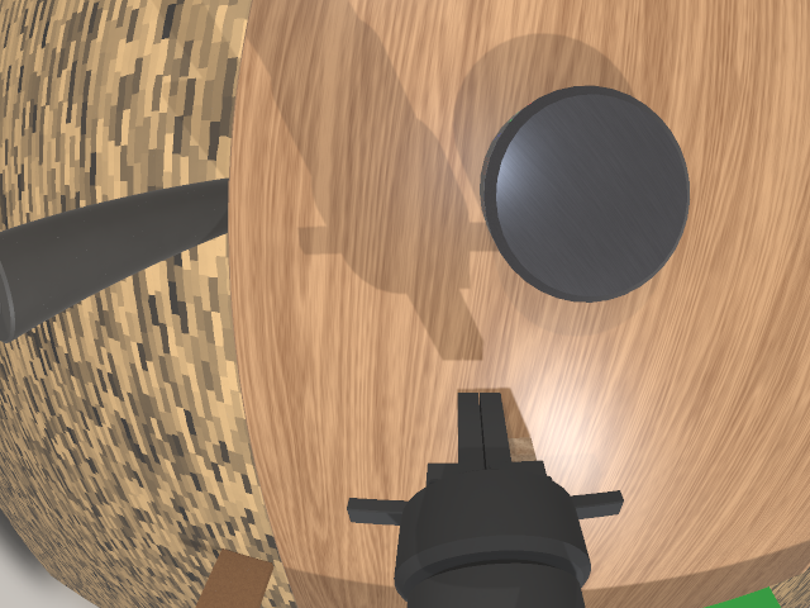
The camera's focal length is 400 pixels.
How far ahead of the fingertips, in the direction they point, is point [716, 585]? 0.007 meters.
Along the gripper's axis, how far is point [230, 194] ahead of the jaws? 0.023 meters.
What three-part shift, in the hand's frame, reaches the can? 0.037 meters right, 0.098 meters up and 0.012 meters back.
